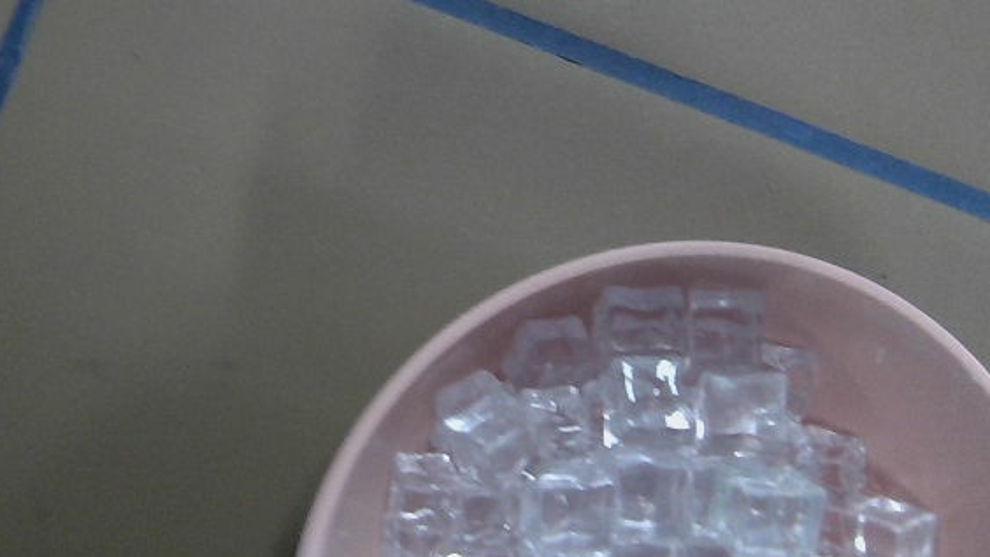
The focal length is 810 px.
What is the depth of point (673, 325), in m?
0.245
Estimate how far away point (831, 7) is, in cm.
30.5
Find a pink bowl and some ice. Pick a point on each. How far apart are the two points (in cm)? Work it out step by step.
Pink bowl: at (906, 389), depth ~ 23.2 cm
Ice: at (641, 322), depth ~ 24.4 cm
Difference in the image plane ~ 7.5 cm
Depth difference = 24.4 - 23.2 = 1.2 cm
Distance = sqrt(difference in the image plane**2 + depth difference**2) = sqrt(7.5**2 + 1.2**2) = 7.6 cm
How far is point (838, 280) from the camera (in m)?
0.208
